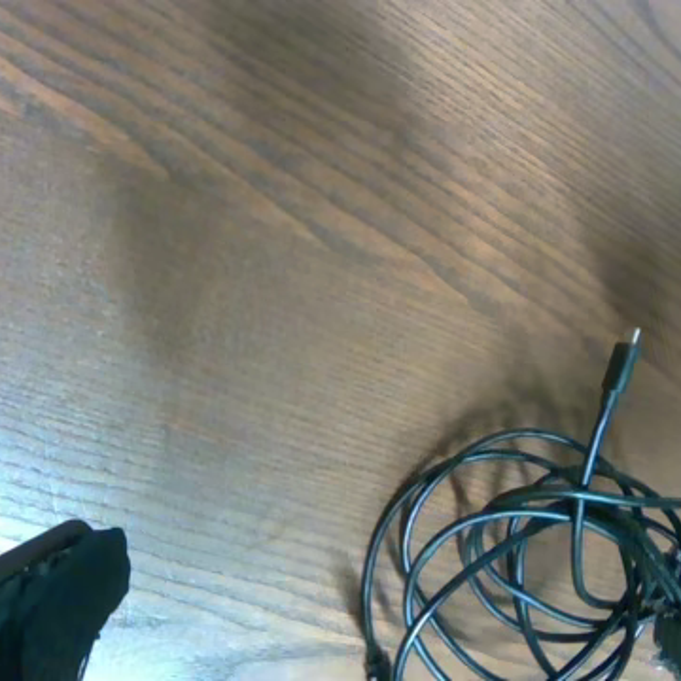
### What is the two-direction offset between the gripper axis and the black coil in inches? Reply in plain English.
4.6 inches right and 6.7 inches down, then it's aligned.

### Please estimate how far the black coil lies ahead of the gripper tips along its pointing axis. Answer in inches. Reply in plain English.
About 5.7 inches.

